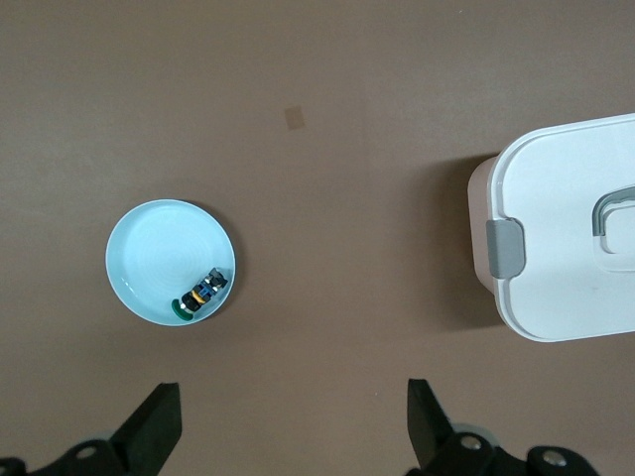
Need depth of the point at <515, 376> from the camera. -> Estimated at 23.6 inches.
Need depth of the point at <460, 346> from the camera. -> Estimated at 23.3 inches.
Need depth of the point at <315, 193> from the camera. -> Estimated at 21.8 inches.
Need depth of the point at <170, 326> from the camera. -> Estimated at 23.0 inches.
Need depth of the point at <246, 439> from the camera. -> Estimated at 24.1 inches.
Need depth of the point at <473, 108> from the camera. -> Estimated at 21.2 inches.
